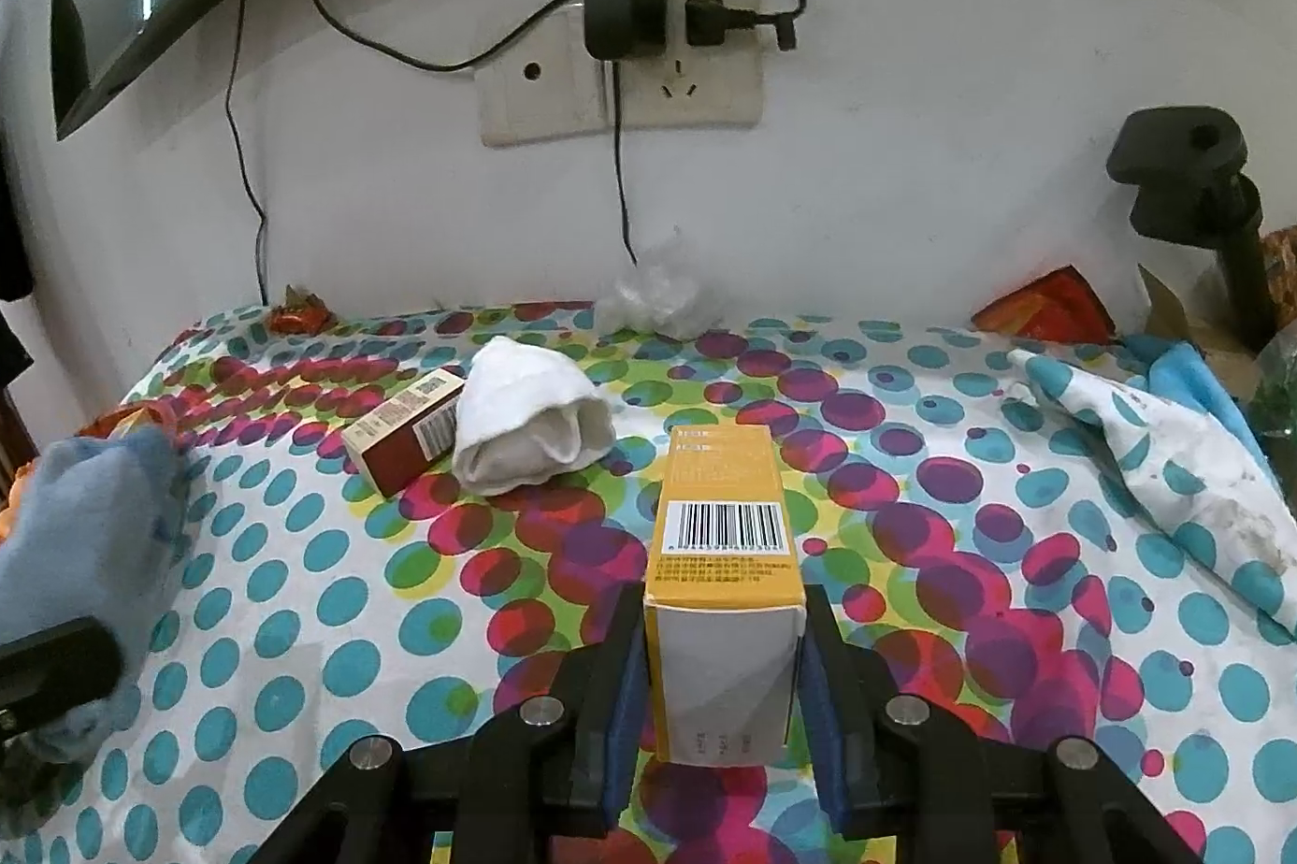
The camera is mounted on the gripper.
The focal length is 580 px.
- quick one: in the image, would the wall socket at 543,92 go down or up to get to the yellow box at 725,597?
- down
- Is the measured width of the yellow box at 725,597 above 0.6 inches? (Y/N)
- Y
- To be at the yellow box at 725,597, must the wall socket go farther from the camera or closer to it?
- closer
